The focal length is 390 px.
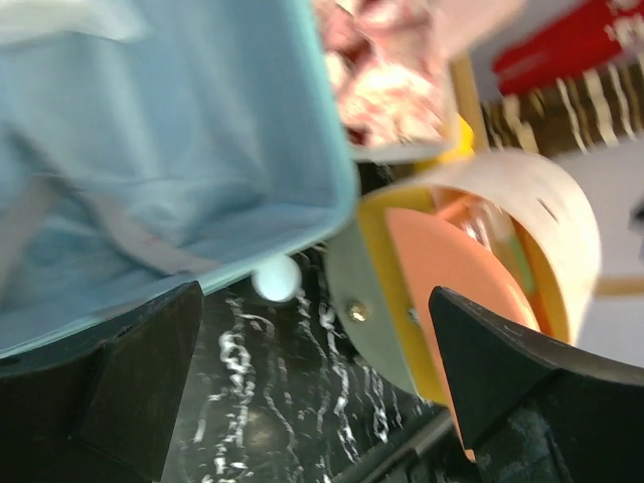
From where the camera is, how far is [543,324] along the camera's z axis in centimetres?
32.3

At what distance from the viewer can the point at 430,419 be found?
0.59m

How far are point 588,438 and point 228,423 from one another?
0.36 meters

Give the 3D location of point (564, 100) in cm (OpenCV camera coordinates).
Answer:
(38.1, -23.0, 61.4)

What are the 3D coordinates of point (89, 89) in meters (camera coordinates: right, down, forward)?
(-0.181, -0.120, 0.299)

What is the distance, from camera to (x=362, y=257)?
0.39 metres

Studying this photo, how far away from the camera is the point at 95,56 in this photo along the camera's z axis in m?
0.30

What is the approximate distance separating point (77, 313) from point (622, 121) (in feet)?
2.33

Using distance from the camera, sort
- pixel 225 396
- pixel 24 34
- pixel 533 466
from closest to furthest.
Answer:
1. pixel 533 466
2. pixel 24 34
3. pixel 225 396

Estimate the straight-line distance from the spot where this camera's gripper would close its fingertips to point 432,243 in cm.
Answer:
14.0

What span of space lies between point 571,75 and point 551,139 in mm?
97

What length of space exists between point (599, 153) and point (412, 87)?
0.41 m

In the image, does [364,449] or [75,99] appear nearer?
[75,99]

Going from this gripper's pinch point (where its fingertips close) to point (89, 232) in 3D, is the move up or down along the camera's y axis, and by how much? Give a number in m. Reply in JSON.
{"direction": "up", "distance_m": 0.028}

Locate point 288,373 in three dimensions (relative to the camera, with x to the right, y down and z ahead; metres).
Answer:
(-0.038, 0.138, 0.420)

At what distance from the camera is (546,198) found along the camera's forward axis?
13.41 inches

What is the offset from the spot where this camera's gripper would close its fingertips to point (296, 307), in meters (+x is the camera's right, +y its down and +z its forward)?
(-0.028, 0.050, 0.289)

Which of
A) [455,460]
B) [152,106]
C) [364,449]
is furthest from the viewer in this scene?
[455,460]

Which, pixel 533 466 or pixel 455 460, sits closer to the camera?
pixel 533 466

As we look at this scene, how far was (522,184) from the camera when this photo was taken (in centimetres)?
34.0

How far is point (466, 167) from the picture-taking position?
0.37 metres

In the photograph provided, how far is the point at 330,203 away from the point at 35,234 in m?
0.22

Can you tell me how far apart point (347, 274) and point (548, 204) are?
0.20 metres

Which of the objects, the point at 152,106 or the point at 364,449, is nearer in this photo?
the point at 152,106

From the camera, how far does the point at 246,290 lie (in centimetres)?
39.7

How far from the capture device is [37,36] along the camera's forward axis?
273 millimetres

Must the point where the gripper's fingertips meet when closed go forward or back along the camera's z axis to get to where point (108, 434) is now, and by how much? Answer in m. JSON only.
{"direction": "back", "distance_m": 0.066}
